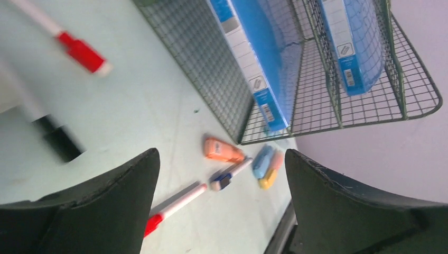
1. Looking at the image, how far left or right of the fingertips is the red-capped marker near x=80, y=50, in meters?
0.109 meters left
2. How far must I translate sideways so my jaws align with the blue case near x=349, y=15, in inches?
4.6 inches right
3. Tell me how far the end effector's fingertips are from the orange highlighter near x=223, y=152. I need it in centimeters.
15.2 centimeters
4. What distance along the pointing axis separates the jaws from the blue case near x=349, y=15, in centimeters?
13.1 centimeters
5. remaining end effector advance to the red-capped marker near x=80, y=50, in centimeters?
7.4 centimeters
